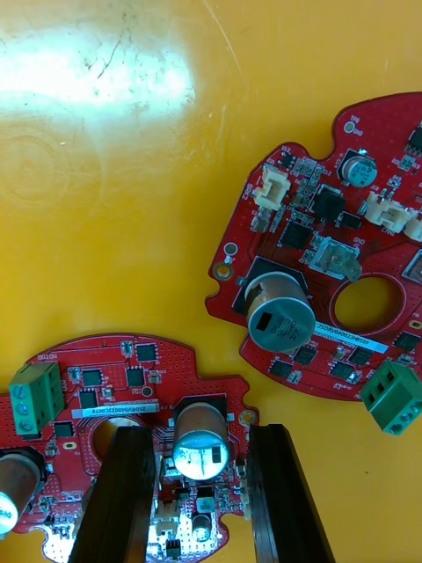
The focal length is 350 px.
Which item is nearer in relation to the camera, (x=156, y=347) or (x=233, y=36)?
(x=233, y=36)

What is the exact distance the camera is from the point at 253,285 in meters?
0.092

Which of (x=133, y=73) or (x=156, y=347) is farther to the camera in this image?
(x=156, y=347)

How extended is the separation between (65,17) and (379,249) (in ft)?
0.316

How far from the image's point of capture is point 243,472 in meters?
0.114

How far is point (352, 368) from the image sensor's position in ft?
0.357

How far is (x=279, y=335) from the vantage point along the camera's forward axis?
0.276 ft

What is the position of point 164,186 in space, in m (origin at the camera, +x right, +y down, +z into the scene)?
(-0.010, -0.023, 0.094)

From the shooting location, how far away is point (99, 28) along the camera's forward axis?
82 millimetres

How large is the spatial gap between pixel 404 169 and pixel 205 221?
0.051 meters

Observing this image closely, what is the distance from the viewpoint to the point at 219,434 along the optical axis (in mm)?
97

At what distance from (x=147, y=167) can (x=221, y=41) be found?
0.035 metres

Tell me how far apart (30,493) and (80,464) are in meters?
0.016

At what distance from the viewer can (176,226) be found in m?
0.098

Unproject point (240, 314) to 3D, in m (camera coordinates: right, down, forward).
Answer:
(0.011, 0.012, 0.101)

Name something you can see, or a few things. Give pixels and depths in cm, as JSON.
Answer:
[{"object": "red circuit board", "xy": [106, 399], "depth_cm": 11.1}]

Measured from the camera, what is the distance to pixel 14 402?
9.5cm
